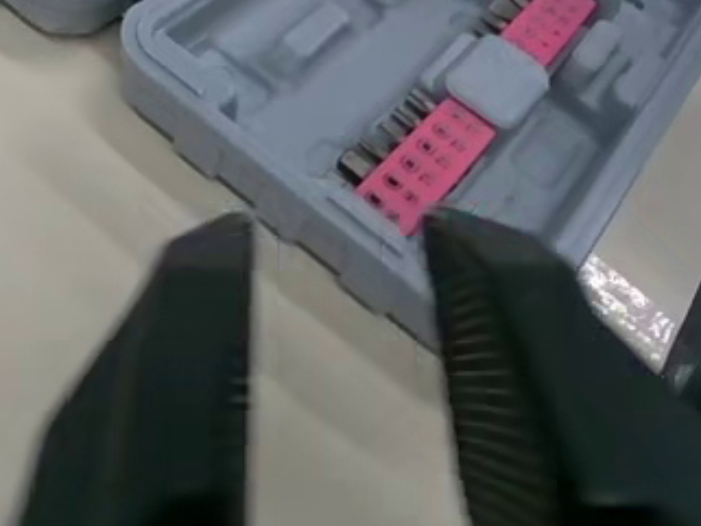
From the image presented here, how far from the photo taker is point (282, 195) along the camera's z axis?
191 mm

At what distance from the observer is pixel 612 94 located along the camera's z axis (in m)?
0.255

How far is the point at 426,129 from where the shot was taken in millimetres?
217

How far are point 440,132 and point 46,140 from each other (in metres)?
0.097

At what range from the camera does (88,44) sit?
0.213 meters

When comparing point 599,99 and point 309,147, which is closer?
point 309,147

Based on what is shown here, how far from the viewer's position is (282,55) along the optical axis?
0.727ft

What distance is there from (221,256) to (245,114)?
0.130 m

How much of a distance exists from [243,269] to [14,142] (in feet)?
0.445

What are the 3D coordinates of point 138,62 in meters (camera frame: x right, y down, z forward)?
(-0.050, -0.047, 0.194)

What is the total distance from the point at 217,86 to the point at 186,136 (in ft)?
0.046

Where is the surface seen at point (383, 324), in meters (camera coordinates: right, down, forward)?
(0.007, 0.014, 0.200)

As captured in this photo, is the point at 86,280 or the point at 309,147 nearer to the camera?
the point at 86,280

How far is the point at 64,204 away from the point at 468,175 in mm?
101

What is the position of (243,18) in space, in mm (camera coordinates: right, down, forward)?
(-29, -65, 222)

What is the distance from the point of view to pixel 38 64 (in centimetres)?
20.7

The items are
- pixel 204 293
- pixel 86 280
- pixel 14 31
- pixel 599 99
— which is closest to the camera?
pixel 204 293

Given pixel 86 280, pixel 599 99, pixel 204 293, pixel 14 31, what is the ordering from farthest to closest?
pixel 599 99
pixel 14 31
pixel 86 280
pixel 204 293

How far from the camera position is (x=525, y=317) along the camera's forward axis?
7.4cm

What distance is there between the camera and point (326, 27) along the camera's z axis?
0.231m

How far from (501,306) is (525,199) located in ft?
0.506

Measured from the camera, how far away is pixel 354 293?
7.89 inches

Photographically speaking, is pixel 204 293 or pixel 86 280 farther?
pixel 86 280
